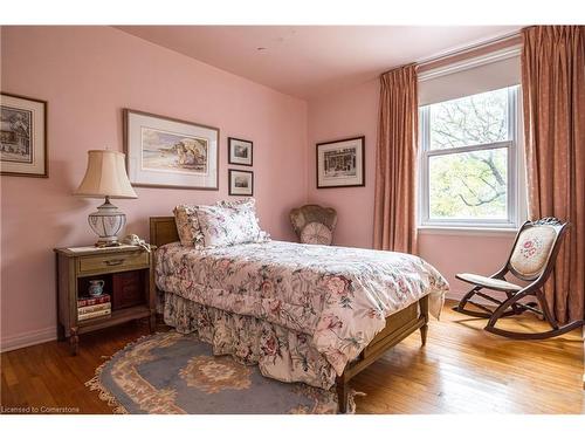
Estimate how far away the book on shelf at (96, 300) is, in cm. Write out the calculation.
Endpoints: (77, 303), (110, 298)
Physical size ≈ 24.7 cm
Size in pixels = √((110 - 77)² + (303 - 298)²) = 33 px
Focal length ≈ 320 px
Distance from the camera = focal length · physical size / size in pixels = 320 · 24.7 / 33 = 239.5 cm
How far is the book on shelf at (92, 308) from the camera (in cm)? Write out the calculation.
Endpoints: (77, 310), (111, 306)
Physical size ≈ 24.7 cm
Size in pixels = √((111 - 77)² + (310 - 306)²) = 34 px
Distance from the camera = focal length · physical size / size in pixels = 320 · 24.7 / 34 = 232.5 cm
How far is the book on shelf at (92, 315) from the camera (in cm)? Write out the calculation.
Endpoints: (77, 318), (111, 311)
Physical size ≈ 25.0 cm
Size in pixels = √((111 - 77)² + (318 - 311)²) = 35 px
Distance from the camera = focal length · physical size / size in pixels = 320 · 25.0 / 35 = 228.6 cm
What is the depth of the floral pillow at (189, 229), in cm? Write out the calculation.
Endpoints: (185, 204), (191, 247)
Physical size ≈ 37.4 cm
Size in pixels = √((191 - 185)² + (247 - 204)²) = 43 px
Distance from the camera = focal length · physical size / size in pixels = 320 · 37.4 / 43 = 278.3 cm
